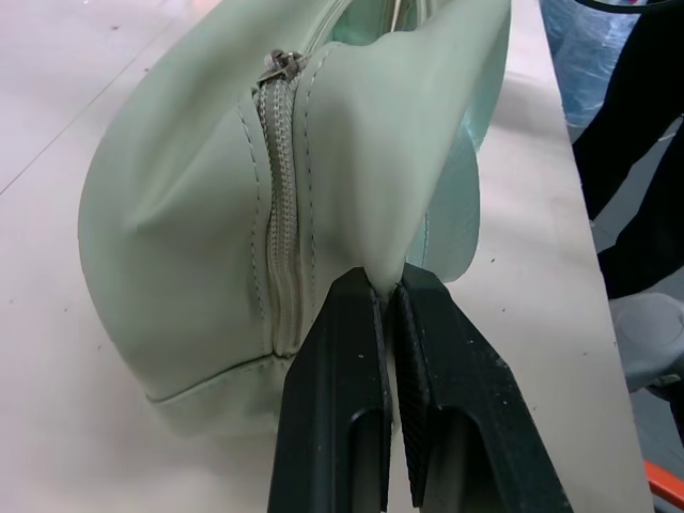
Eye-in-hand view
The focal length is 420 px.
The range from the camera to pixel (416,80) is 8.9 centimeters.
Pixel (186,184) appears at a camera distance of 9.0 centimeters.
The distance from the camera to pixel (454,57) comes out to 9.6 centimeters.
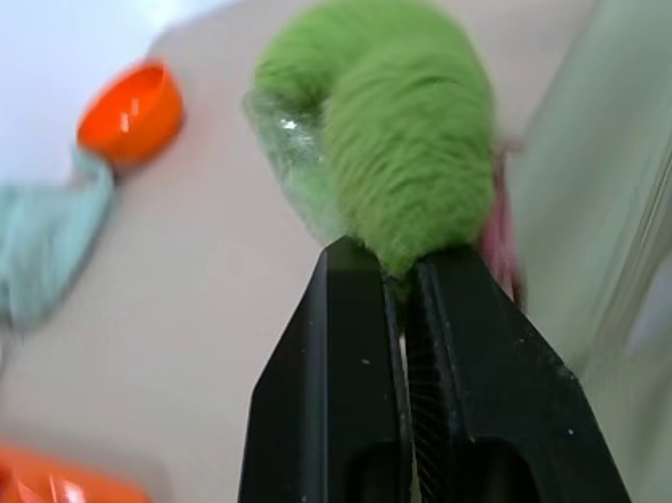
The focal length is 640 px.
The range from the camera to pixel (140,141) is 57.0 centimeters.
Pixel (451,60) appears at a camera distance of 8.7 centimeters.
The distance from the camera to pixel (432,362) comes out to 6.8 centimeters.
